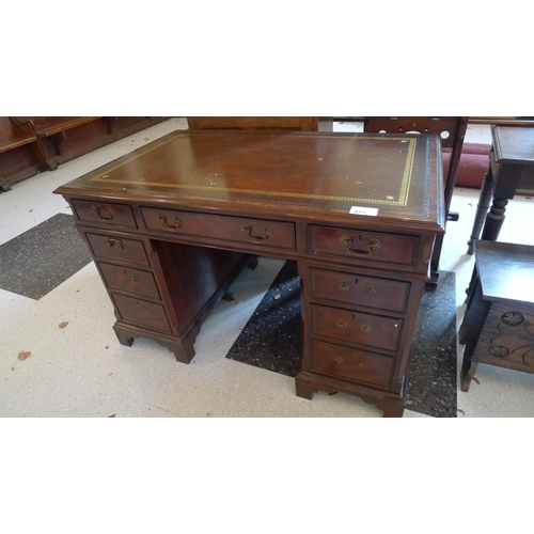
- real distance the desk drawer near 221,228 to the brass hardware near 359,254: 42 cm
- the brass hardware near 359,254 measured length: 11 cm
